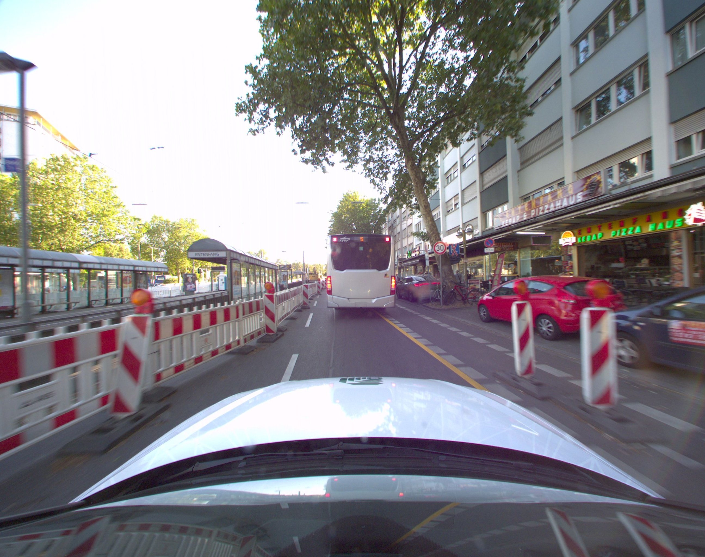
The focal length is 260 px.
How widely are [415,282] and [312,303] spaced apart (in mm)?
6211

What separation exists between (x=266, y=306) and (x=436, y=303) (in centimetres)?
885

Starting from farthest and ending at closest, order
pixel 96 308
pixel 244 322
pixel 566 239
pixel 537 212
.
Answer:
1. pixel 96 308
2. pixel 566 239
3. pixel 537 212
4. pixel 244 322

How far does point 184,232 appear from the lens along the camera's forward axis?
63.3 metres

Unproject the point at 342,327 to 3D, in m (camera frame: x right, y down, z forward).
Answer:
(-0.49, 1.56, 8.33)

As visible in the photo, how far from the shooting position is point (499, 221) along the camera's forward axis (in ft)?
45.7

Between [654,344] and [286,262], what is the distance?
29.3 m

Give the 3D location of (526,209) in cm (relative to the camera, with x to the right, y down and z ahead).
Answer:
(764, -301, 1192)

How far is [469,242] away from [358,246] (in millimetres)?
10643

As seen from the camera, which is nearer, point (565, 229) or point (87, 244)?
point (565, 229)

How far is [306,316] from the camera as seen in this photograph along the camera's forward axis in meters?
10.5

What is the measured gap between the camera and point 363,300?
9.35m

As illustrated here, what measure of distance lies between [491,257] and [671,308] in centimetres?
1585

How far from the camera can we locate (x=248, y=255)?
14278 millimetres

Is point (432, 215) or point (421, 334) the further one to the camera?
point (432, 215)

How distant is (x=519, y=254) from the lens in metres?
15.4

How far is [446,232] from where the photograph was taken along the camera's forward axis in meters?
26.0

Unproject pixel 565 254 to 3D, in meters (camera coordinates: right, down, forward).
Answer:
(9.71, -1.01, 12.28)

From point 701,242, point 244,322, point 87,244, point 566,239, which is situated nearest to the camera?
point 244,322

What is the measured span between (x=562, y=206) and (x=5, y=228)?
55.7 meters

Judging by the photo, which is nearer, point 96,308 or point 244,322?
point 244,322

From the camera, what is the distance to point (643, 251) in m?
13.5

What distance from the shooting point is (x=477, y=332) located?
718 cm
